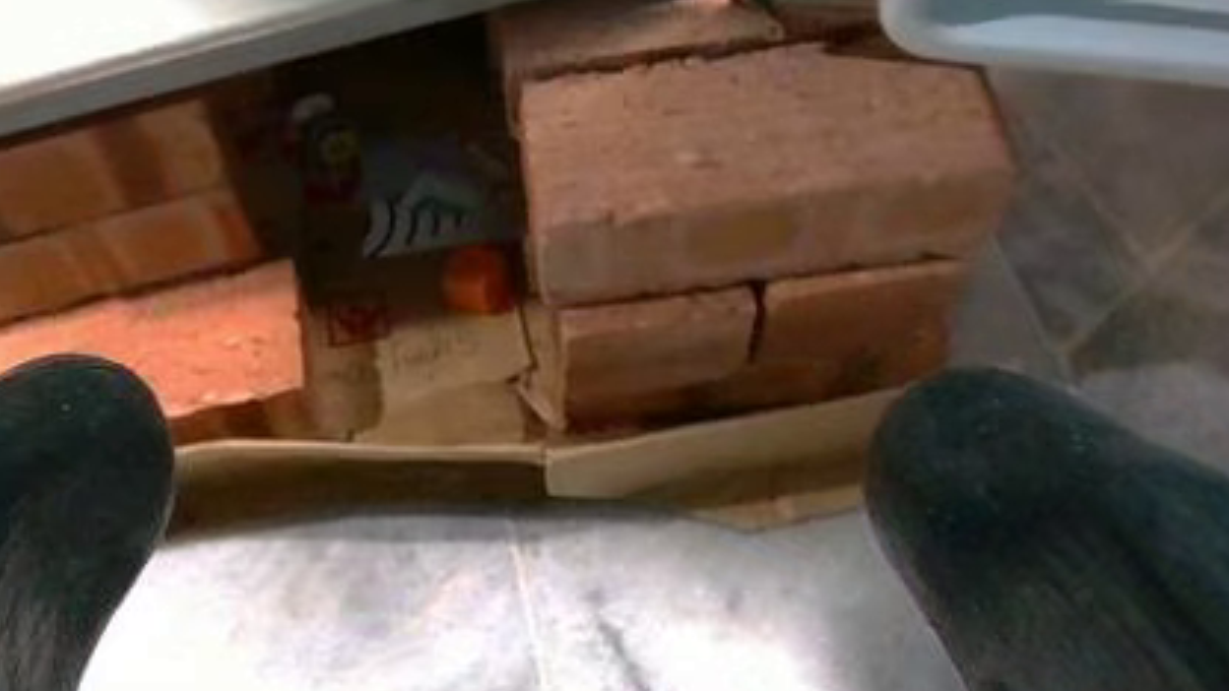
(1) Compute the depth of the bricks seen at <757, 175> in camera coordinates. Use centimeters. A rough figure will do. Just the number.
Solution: 53
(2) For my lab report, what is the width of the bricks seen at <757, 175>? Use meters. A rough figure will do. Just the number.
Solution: 0.11
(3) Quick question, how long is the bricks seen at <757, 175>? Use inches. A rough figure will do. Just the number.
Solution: 8
